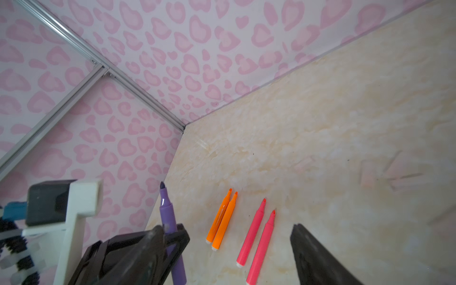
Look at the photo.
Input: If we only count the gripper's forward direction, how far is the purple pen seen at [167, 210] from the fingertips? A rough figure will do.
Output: 7 centimeters
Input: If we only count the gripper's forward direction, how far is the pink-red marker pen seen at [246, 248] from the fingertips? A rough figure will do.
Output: 12 centimeters
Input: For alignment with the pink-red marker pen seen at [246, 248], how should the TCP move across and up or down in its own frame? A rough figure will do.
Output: right by 4 centimeters; down by 21 centimeters
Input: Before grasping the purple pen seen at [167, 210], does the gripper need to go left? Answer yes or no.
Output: yes
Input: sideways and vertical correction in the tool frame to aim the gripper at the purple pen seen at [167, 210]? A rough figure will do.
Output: left by 7 centimeters; down by 6 centimeters
